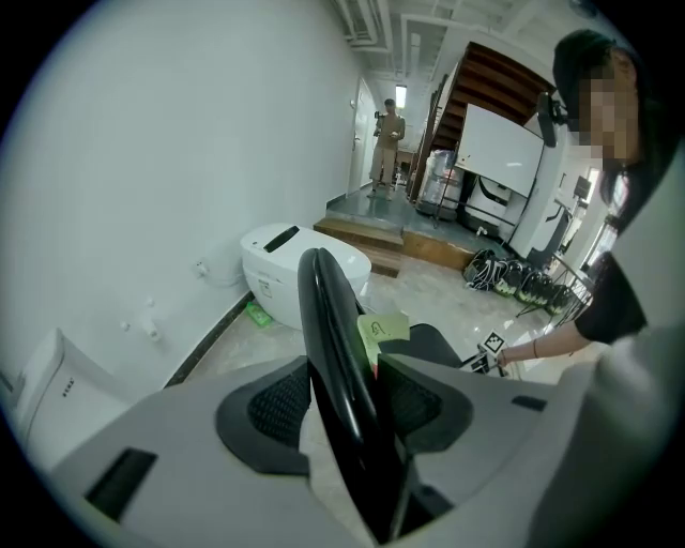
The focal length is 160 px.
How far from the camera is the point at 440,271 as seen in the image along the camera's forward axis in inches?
68.02

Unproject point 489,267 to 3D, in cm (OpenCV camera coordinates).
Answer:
(150.5, -10.2, 134.1)

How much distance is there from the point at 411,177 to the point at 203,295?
4.607 metres

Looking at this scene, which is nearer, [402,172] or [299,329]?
[299,329]

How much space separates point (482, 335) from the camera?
106.2 cm

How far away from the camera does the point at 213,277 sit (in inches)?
29.46

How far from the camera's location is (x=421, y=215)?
8.046 ft

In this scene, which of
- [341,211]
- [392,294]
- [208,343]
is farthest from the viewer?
[341,211]

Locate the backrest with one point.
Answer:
(333, 333)

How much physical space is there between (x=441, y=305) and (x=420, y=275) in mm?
420

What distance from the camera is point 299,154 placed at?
1.163 metres

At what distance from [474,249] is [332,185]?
6.729 feet

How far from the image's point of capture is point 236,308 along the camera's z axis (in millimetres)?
961

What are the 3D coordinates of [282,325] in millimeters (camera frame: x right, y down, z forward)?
(-413, 324, 994)

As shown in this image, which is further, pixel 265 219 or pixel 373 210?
pixel 373 210

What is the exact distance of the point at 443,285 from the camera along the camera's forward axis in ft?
5.031

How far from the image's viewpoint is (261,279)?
2.378ft

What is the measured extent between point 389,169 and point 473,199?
74.17 inches
